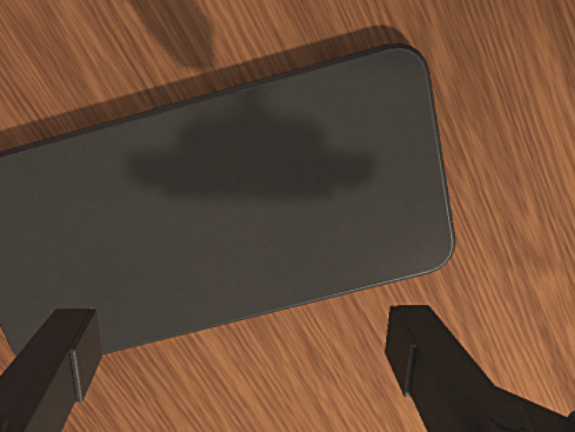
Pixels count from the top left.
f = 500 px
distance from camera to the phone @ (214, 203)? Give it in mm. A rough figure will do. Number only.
161
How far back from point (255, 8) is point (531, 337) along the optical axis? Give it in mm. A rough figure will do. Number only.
42
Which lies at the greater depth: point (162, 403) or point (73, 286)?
point (162, 403)
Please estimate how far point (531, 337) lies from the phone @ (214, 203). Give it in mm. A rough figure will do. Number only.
131
